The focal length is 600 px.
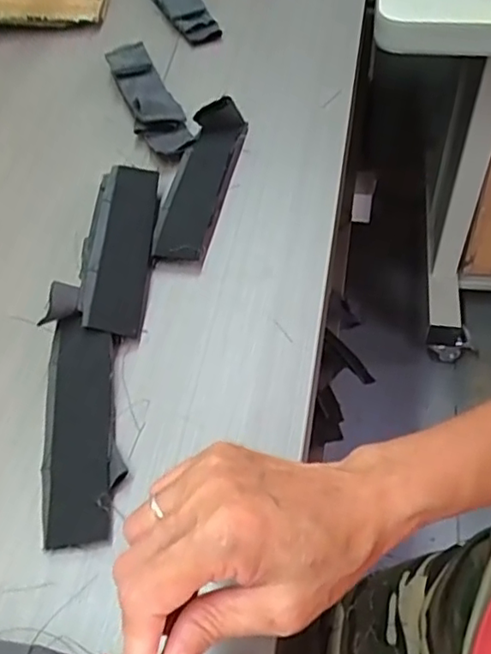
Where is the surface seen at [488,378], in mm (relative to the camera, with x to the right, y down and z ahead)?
(488, 104, 1199)

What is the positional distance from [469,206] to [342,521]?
997 mm

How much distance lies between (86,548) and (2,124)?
48.1cm

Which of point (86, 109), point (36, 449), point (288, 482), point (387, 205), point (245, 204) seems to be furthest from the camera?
point (387, 205)

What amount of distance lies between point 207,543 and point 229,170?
415 mm

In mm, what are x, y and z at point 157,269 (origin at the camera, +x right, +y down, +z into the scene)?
(-74, -48, 511)

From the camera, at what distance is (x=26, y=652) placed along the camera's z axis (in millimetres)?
266

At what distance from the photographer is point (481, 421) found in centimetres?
30.0

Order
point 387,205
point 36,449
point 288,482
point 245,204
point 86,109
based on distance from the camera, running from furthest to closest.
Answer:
point 387,205 → point 86,109 → point 245,204 → point 36,449 → point 288,482

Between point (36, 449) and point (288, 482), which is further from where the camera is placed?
point (36, 449)

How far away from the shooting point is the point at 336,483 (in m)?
0.267

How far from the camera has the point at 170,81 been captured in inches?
29.63

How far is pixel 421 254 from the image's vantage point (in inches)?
56.51

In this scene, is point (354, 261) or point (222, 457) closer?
point (222, 457)

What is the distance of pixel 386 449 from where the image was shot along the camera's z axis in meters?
0.290

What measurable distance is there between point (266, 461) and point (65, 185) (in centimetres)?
41.0

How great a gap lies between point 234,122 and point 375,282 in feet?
3.008

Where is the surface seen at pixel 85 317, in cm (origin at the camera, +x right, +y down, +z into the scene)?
(-12.0, -0.7, 45.4)

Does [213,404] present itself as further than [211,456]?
Yes

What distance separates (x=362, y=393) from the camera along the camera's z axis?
1016 millimetres

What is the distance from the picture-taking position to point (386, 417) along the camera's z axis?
1023mm

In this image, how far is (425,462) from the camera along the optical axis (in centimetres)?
28.0

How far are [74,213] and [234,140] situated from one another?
170 millimetres
